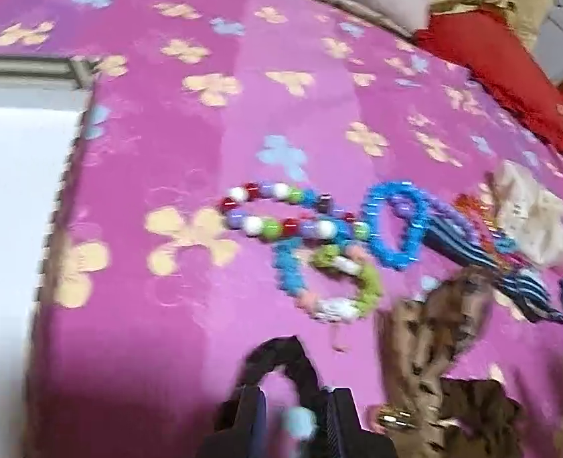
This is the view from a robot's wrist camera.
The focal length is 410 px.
Between point column 556, row 210 and point column 124, row 180, the greater distance from the camera belongs to point column 556, row 210.
Measured from the camera, point column 278, row 244 is 20.6 centimetres away.
Out of point column 282, row 50 and point column 511, row 421, closest to the camera is point column 511, row 421.
From the lens, point column 70, row 391 is about 12.7 centimetres away.
